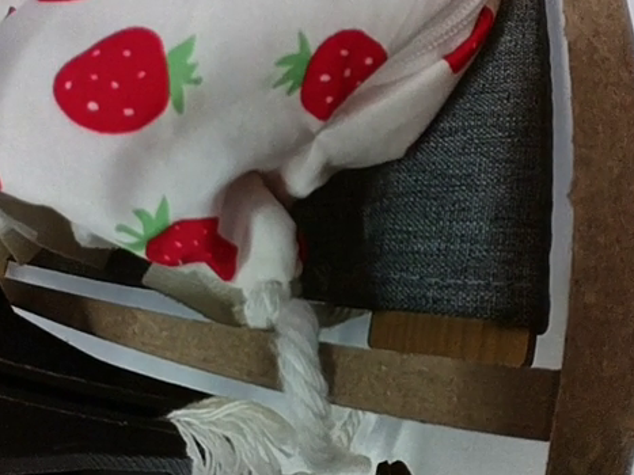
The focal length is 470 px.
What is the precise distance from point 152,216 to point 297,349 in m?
0.029

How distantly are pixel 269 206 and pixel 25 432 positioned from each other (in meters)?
0.068

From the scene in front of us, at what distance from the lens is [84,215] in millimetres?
63

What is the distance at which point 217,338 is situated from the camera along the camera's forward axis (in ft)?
0.264

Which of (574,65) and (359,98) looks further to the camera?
(359,98)

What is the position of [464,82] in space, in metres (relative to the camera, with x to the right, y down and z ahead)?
(0.030, -0.031, 0.087)

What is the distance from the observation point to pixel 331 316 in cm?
9.0

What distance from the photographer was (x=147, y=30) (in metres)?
0.055

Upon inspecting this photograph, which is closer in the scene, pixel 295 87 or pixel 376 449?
pixel 295 87

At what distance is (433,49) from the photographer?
0.075 m

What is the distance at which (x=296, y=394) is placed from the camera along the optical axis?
6.6 cm

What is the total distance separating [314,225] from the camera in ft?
0.330

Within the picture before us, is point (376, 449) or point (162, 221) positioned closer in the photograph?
point (162, 221)

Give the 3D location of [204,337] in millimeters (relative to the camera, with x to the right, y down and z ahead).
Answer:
(-21, 18, 82)

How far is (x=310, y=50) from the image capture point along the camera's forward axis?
0.202ft

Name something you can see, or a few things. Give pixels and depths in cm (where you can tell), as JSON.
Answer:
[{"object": "cord", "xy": [303, 373]}, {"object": "footboard", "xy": [600, 190], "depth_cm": 4.2}, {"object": "duvet", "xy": [179, 41], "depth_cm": 5.5}, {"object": "rail", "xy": [451, 387], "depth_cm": 5.6}]

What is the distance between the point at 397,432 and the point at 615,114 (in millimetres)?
142

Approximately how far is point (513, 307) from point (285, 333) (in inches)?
1.45
